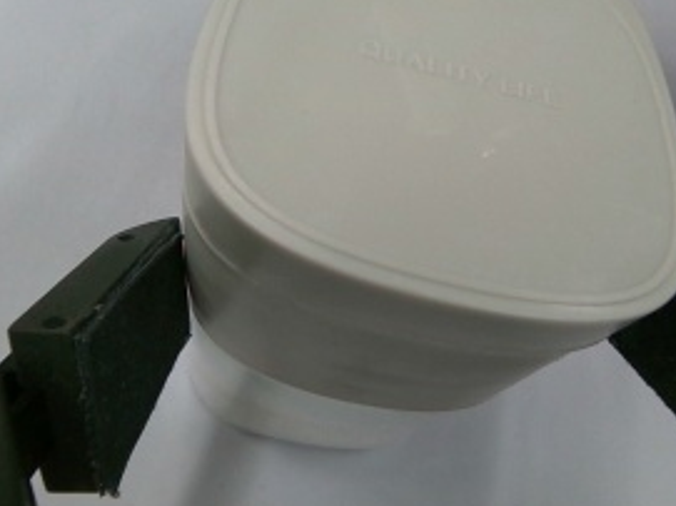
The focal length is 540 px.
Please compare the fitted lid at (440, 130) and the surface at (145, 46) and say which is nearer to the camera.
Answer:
the fitted lid at (440, 130)
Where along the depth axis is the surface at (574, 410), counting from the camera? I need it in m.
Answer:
approximately 0.185 m
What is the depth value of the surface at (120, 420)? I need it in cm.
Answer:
approximately 7.7 cm
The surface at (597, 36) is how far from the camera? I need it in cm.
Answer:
approximately 8.9 cm
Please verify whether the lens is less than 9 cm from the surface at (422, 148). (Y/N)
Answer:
Y
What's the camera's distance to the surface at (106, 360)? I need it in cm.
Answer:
approximately 7.2 cm
